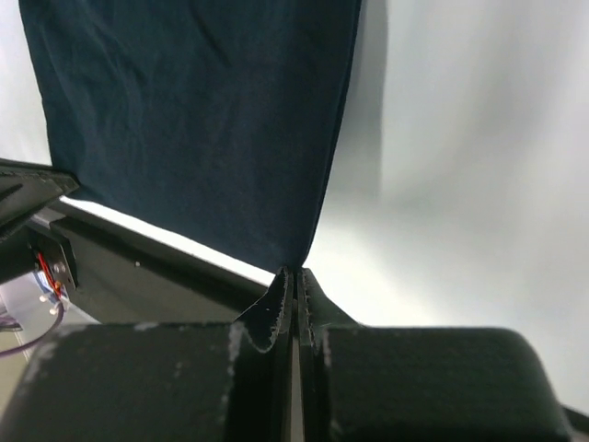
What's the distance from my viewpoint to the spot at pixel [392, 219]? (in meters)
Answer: The depth is 0.188 m.
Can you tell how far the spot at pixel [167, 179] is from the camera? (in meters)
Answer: 0.266 m.
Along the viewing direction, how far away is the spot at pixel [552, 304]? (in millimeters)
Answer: Roughly 160 mm.
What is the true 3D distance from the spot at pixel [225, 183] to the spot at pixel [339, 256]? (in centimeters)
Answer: Close to 8.7 cm.
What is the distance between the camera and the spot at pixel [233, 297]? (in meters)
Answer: 0.292 m, roughly.
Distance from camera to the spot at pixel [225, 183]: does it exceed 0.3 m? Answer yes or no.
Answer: No.
